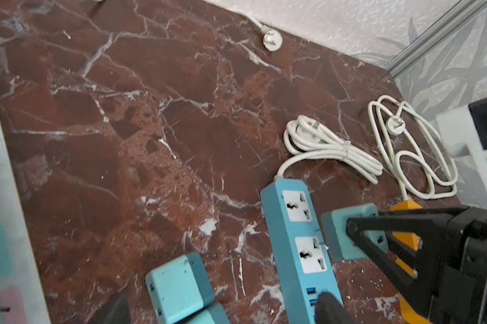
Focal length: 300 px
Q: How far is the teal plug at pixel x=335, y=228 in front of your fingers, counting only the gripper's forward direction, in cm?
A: 15.0
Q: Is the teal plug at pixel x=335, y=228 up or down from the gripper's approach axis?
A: down
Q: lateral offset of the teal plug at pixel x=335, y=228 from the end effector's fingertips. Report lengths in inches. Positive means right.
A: 4.1
